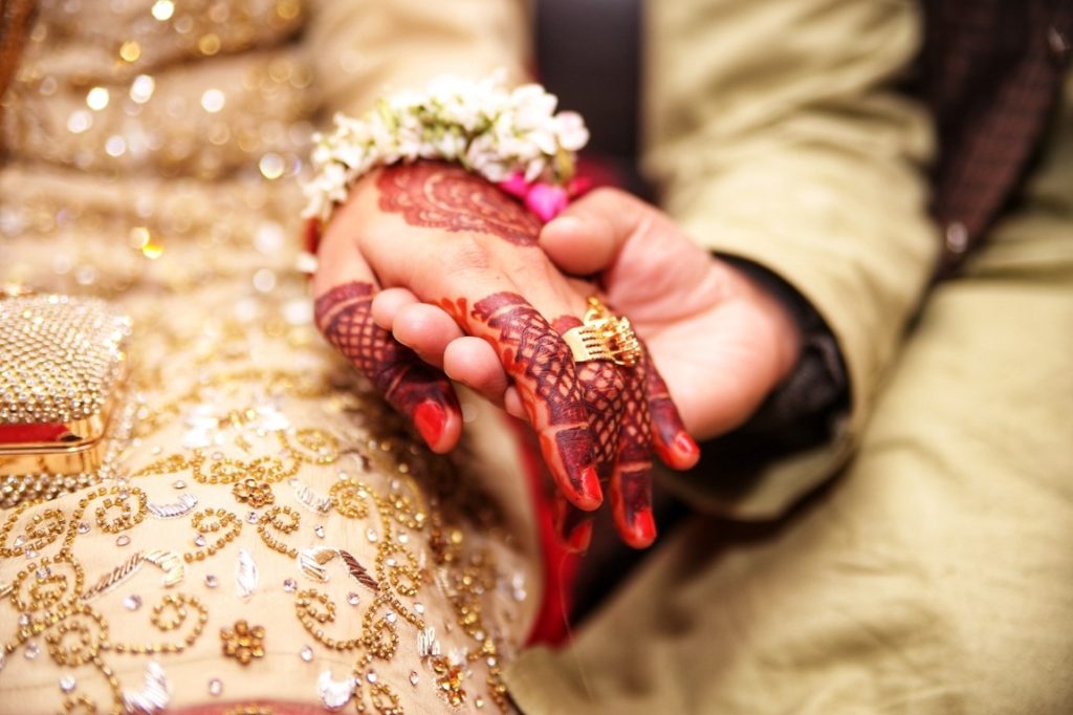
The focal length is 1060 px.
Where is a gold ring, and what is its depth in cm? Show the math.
Position in the image: (604, 338)
Endpoints: (572, 327), (639, 351)
Size in the image = sqrt((639 - 572)**2 + (351 - 327)**2) = 71 px
Real size ~ 2.2 cm
Depth = focal length * real size / size in the image = 1060 * 2.2 / 71 = 32.8 cm
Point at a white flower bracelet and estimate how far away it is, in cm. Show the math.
Position in the image: (455, 136)
Endpoints: (313, 149), (588, 134)
Size in the image = sqrt((588 - 313)**2 + (149 - 134)**2) = 275 px
Real size ~ 9.8 cm
Depth = focal length * real size / size in the image = 1060 * 9.8 / 275 = 37.8 cm
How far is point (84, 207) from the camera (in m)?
0.447
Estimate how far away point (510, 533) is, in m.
0.403
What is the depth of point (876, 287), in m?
0.450
